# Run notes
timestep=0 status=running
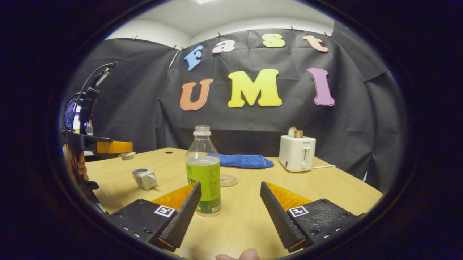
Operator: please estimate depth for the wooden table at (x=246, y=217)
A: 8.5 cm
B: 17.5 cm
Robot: B: 17.5 cm
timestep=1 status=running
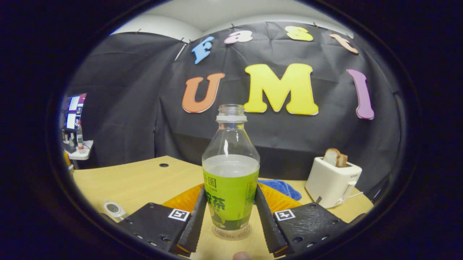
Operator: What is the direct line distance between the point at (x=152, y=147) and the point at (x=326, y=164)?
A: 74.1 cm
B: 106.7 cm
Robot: B: 106.7 cm
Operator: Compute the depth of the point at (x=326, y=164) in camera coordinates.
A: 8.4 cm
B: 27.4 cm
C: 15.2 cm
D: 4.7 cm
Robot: B: 27.4 cm
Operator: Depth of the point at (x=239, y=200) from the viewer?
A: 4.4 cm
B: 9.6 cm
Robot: B: 9.6 cm
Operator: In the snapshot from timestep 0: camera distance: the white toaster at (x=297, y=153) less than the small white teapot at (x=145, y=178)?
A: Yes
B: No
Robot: B: No
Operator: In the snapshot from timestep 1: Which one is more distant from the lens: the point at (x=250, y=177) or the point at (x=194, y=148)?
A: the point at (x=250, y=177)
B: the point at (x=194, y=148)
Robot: B: the point at (x=194, y=148)
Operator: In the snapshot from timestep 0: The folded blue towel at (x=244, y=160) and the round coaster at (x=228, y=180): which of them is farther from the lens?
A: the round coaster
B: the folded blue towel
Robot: B: the folded blue towel
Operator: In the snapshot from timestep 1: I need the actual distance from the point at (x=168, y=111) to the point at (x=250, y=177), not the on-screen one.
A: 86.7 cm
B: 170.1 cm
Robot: A: 86.7 cm
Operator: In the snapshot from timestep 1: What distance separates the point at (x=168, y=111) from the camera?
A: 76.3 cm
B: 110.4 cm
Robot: A: 76.3 cm
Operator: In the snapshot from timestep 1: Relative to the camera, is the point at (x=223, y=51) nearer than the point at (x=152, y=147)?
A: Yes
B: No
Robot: A: Yes
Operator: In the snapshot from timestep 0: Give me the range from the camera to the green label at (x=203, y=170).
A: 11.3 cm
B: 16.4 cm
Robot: B: 16.4 cm
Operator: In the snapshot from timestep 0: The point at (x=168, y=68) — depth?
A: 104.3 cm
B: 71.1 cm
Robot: A: 104.3 cm
